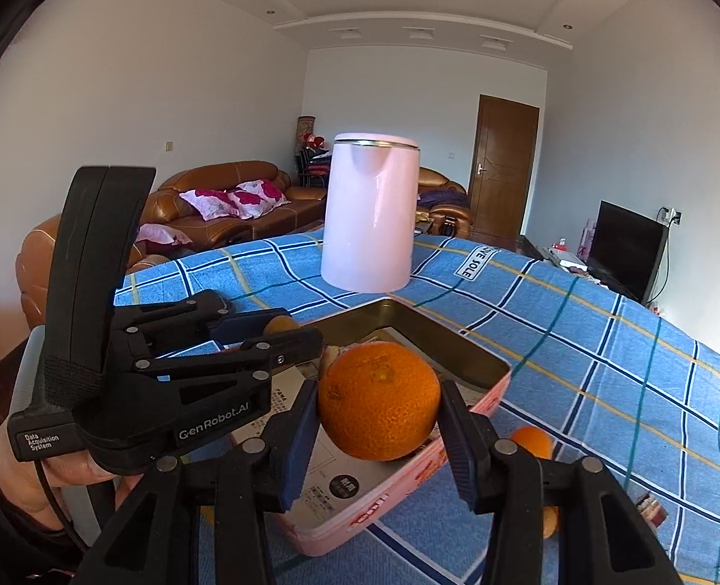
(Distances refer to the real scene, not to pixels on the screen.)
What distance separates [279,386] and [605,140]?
9.377 feet

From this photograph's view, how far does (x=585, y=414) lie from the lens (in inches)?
8.33

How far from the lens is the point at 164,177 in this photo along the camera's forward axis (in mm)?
2221

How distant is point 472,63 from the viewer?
3142mm

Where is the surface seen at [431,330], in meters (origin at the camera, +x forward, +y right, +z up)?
(0.279, 0.067, -0.036)

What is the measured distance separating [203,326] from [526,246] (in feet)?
13.983

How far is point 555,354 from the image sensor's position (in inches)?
11.84

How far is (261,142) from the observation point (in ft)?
11.055

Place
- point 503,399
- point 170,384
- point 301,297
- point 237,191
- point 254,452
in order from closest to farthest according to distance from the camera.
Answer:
1. point 254,452
2. point 170,384
3. point 503,399
4. point 301,297
5. point 237,191

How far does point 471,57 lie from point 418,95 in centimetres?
101.6

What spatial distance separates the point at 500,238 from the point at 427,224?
5.837ft

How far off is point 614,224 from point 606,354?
5.737ft

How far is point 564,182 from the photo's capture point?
2567 millimetres

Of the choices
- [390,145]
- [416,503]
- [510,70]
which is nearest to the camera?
[416,503]

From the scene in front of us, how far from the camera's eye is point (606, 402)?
0.734ft

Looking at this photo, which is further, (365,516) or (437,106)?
(437,106)

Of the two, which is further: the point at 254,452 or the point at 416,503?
the point at 416,503

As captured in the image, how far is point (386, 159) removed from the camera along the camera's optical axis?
350 mm

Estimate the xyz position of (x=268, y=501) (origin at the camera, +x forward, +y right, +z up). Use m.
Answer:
(0.059, -0.023, -0.051)

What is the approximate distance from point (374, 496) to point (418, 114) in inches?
175.24

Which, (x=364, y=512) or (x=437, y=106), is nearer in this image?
(x=364, y=512)

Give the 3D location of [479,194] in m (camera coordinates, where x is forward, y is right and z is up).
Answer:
(3.954, 1.693, 1.429)

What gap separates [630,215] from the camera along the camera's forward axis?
117.5 centimetres
